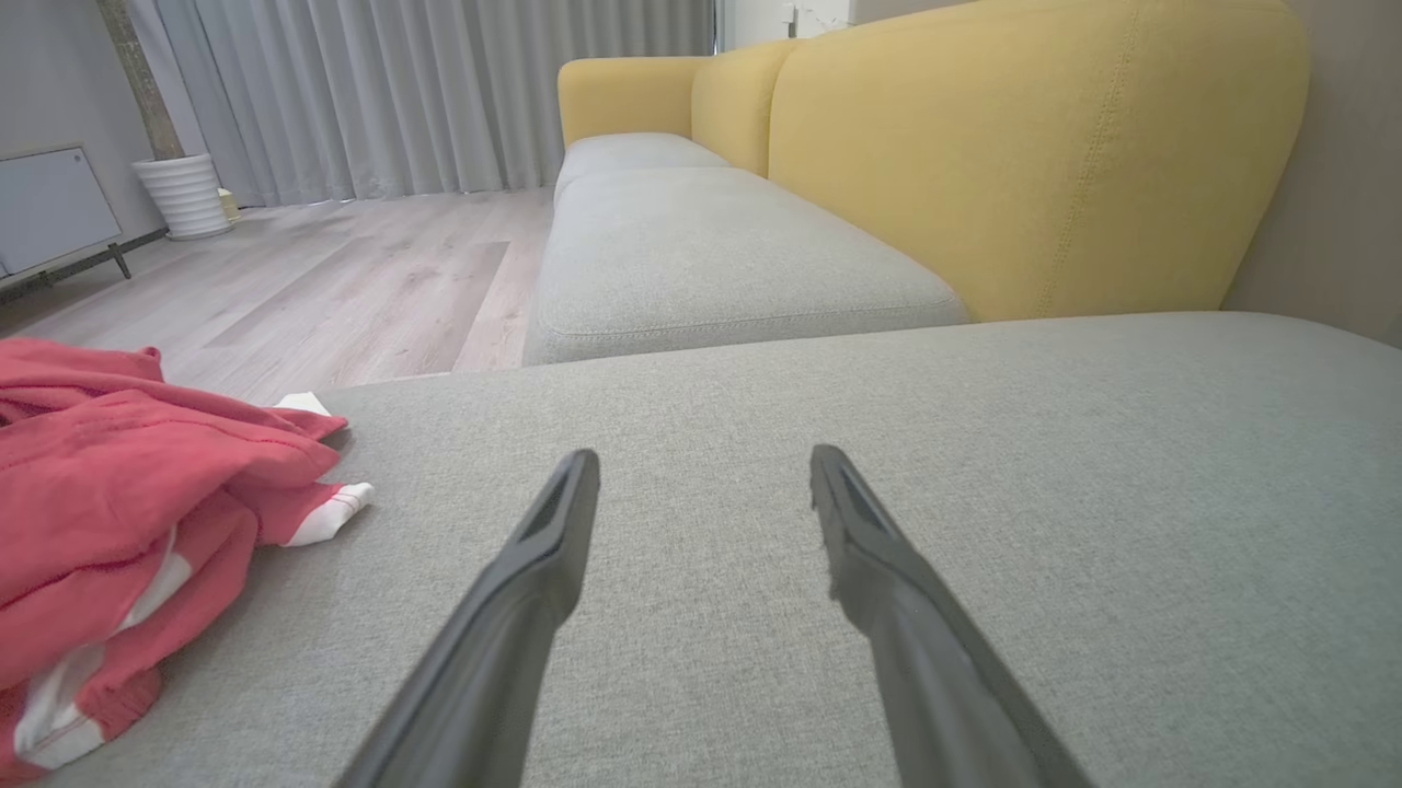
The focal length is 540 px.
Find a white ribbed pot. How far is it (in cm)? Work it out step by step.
Location: (177, 178)
Endpoints: (157, 204), (217, 185)
Size in the image = sqrt((217 - 157)^2 + (204 - 185)^2) = 63 px
Real size ≈ 27.6 cm
Depth = focal length * real size / size in the image = 540 * 27.6 / 63 = 236.6 cm
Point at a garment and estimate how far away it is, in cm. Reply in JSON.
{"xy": [158, 474], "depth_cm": 19.6}
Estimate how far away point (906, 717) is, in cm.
6.5
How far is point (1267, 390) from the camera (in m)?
0.363
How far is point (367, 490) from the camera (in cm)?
28.2
